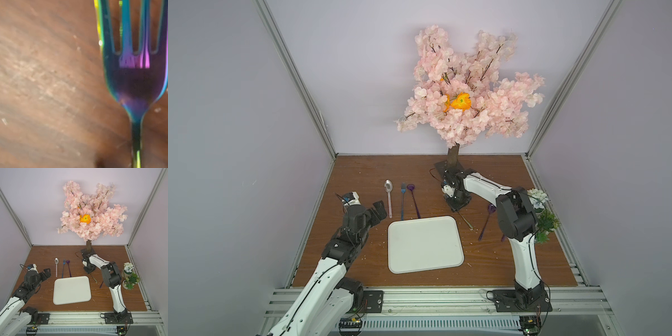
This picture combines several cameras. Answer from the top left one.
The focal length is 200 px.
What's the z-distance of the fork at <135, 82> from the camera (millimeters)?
74 millimeters
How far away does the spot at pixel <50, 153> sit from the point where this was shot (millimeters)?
101 millimeters
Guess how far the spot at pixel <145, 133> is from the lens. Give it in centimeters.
8.7 centimeters
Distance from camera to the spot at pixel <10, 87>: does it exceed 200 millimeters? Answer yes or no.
no
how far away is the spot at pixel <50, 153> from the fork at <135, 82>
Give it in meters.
0.052 meters
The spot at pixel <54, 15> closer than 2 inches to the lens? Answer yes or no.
no
